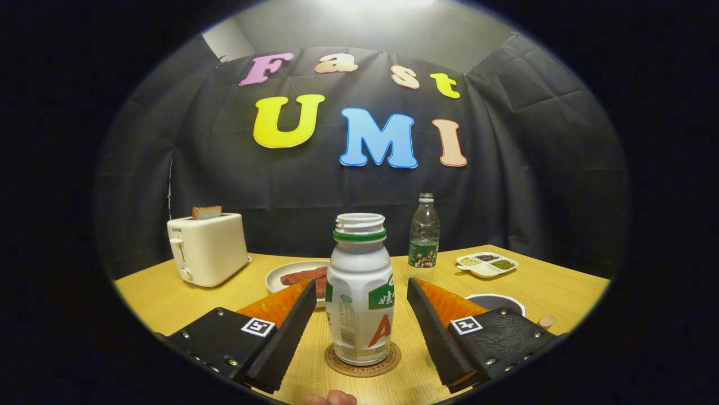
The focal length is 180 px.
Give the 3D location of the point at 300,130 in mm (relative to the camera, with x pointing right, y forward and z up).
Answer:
(-269, 675, 383)

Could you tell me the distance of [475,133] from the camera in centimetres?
81.1

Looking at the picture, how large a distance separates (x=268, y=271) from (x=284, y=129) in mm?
640

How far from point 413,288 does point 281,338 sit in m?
0.103

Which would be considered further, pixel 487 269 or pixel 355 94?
pixel 355 94

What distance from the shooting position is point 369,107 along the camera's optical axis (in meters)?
0.730

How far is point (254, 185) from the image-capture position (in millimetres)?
642

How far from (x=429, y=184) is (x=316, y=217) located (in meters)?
0.510

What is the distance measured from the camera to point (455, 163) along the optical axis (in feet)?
2.614

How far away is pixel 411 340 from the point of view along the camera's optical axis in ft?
0.596

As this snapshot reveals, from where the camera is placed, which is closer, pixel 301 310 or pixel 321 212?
pixel 301 310

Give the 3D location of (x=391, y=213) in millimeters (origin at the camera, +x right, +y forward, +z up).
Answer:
(110, 747, -17)

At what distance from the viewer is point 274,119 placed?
0.650 meters

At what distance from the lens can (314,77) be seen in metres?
0.680

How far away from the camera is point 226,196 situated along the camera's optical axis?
2.013 ft

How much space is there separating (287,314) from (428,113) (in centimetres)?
101.4

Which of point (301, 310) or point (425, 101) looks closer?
point (301, 310)

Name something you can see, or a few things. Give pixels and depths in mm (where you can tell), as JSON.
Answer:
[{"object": "round brown coaster", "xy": [363, 370]}, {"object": "dark cup", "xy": [496, 303], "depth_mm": 132}, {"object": "white juice bottle", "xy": [359, 292], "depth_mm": 107}, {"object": "cream toaster", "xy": [207, 249]}, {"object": "clear water bottle", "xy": [424, 235]}]
